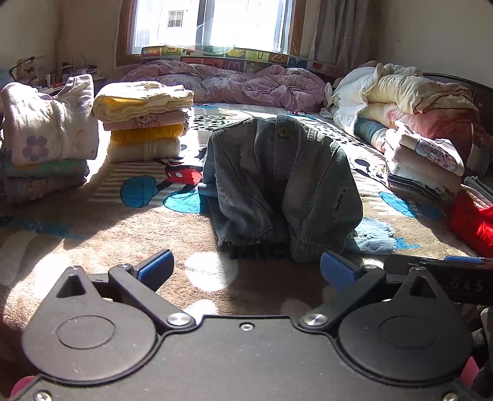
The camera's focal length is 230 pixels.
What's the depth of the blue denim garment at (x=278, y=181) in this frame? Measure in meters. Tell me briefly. Estimated at 0.344 m.
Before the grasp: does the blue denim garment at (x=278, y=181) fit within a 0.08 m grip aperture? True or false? False
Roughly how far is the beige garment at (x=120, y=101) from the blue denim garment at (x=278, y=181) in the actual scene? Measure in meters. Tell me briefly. About 0.391 m, straight-line.
